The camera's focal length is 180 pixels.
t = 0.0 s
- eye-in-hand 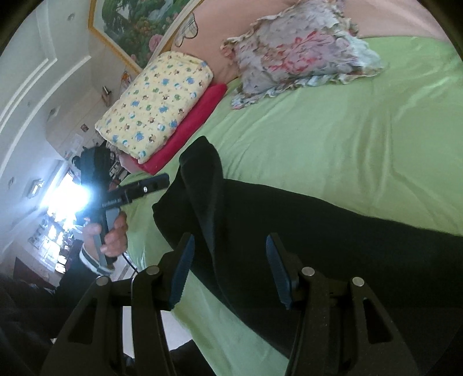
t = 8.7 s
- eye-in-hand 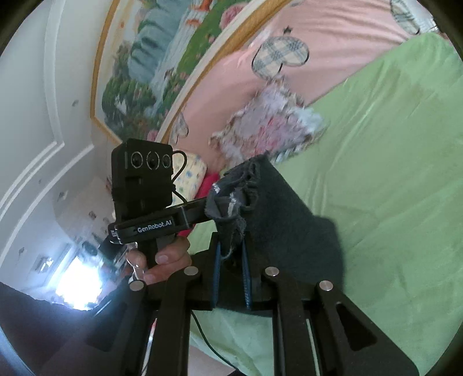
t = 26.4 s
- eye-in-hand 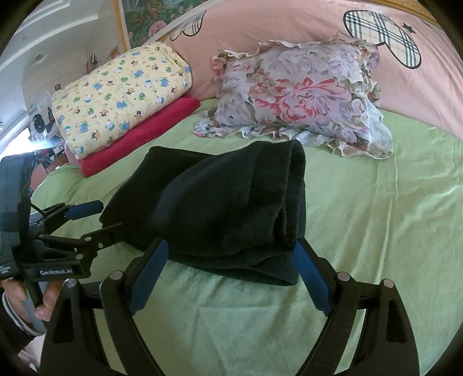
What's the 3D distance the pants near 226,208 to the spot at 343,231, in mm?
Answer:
136
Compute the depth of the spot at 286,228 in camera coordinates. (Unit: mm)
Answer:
134
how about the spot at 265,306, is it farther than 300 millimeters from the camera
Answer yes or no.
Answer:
No.
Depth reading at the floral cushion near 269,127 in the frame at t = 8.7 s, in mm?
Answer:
538
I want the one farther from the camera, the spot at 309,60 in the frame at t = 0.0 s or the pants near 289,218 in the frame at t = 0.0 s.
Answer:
spot at 309,60 in the frame at t = 0.0 s
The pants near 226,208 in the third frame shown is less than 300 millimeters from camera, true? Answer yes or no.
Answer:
Yes.
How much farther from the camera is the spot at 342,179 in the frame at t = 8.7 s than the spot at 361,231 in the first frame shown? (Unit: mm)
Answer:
152
